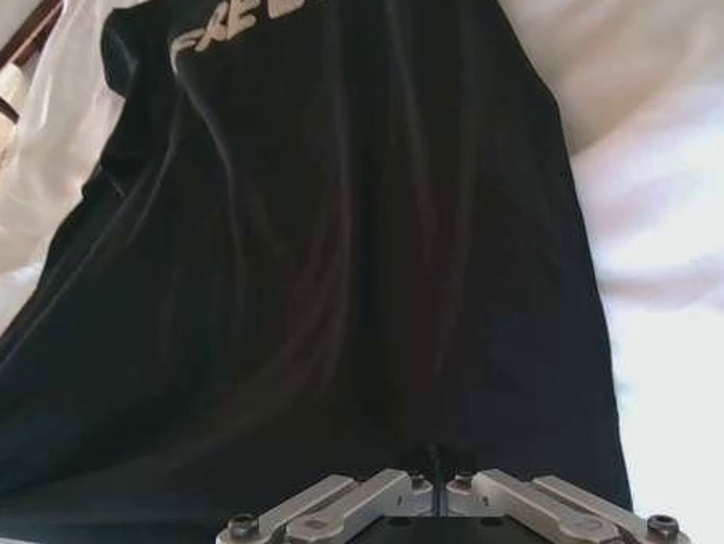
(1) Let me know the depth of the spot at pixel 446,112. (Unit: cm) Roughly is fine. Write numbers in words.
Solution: Thirty-three centimetres.
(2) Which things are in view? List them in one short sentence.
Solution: A dark garment with pale lettering, white bedding-like fabric and a metal gripper are in view.
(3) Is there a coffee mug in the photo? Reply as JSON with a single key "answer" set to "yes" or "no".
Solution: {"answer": "no"}
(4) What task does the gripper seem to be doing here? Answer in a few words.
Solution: Handling a piece of clothing
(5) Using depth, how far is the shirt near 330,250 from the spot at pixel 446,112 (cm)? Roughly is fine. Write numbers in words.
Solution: Ten centimetres.
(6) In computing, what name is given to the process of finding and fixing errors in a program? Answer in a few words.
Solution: Debugging
